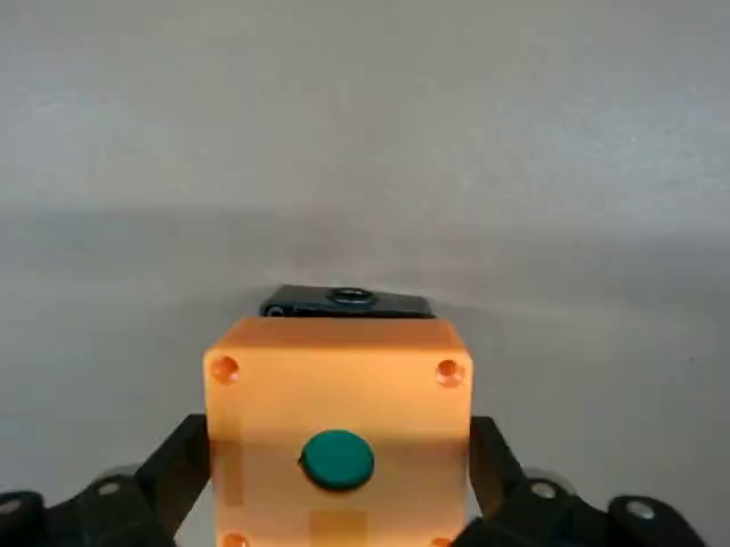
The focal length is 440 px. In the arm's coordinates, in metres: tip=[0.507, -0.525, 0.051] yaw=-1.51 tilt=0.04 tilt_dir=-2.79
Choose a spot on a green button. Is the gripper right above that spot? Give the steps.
Green button: at (339, 459)
Going straight down, the gripper lands at: (343, 423)
Error right in the picture ≈ 0.000 m
Error up in the picture ≈ 0.002 m
Picture right, in the arm's axes = (cos(yaw), sin(yaw)) = (cos(-1.51), sin(-1.51)) = (0.061, -0.998)
Picture up, in the arm's axes = (-sin(yaw), cos(yaw)) = (0.998, 0.061)
Move = error right × picture right + error up × picture up = 0.000 × (0.061, -0.998) + 0.002 × (0.998, 0.061) = (0.002, 0.000) m
New position = tip + move = (0.507, -0.525) + (0.002, 0.000) = (0.509, -0.525) m
Length of the move = √(0.002² + 0.000²) = 0.002 m
Lined up (within 0.02 m)? 0.002 < 0.02, so yes
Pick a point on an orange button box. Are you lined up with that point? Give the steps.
Orange button box: at (337, 365)
Going straight down, the gripper lands at: (343, 423)
Error right in the picture ≈ 0.000 m
Error up in the picture ≈ 0.031 m
Picture right, in the arm's axes = (cos(yaw), sin(yaw)) = (cos(-1.51), sin(-1.51)) = (0.061, -0.998)
Picture up, in the arm's axes = (-sin(yaw), cos(yaw)) = (0.998, 0.061)
Move = error right × picture right + error up × picture up = 0.000 × (0.061, -0.998) + 0.031 × (0.998, 0.061) = (0.031, 0.002) m
New position = tip + move = (0.507, -0.525) + (0.031, 0.002) = (0.538, -0.523) m
Length of the move = √(0.031² + 0.002²) = 0.031 m
Lined up (within 0.02 m)? 0.031 ≥ 0.02, so no
